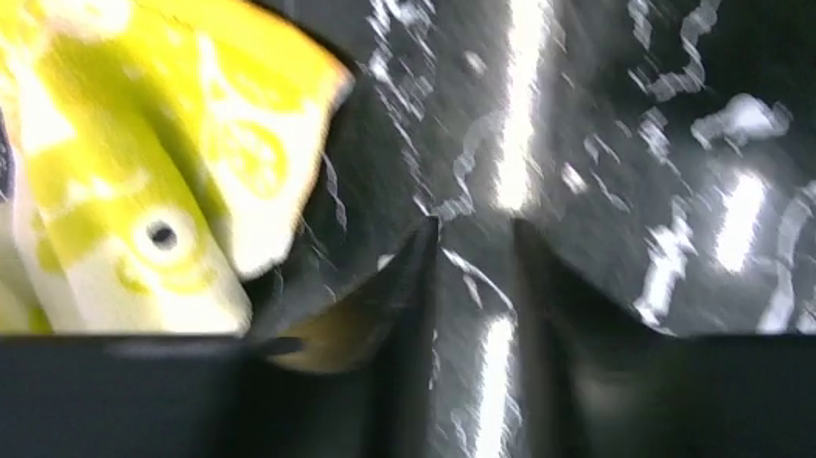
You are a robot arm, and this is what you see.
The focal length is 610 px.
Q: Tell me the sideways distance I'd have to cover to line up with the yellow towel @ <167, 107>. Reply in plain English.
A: Taken left-right from the claw, the yellow towel @ <167, 107> is located 13 cm to the left.
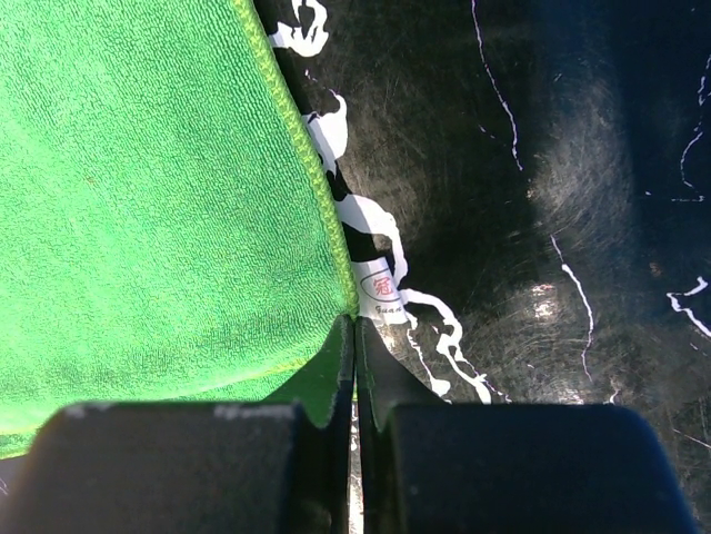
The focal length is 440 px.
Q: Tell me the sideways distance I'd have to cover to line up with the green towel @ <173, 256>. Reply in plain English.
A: Taken left-right from the claw, the green towel @ <173, 256> is located 7 cm to the left.
